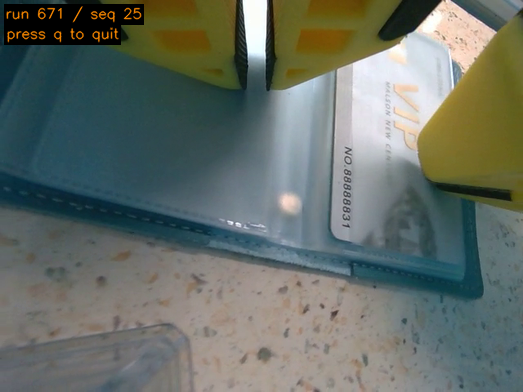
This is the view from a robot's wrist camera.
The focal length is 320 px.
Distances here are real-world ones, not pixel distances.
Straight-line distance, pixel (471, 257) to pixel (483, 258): 1.0cm.
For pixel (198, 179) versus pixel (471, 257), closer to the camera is pixel (198, 179).
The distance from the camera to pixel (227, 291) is 7.9cm.
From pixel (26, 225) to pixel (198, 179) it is 3.8cm.
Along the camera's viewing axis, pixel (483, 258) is 12.2cm out.
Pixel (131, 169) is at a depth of 7.6cm.
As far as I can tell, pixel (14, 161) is 6.7cm from the camera.
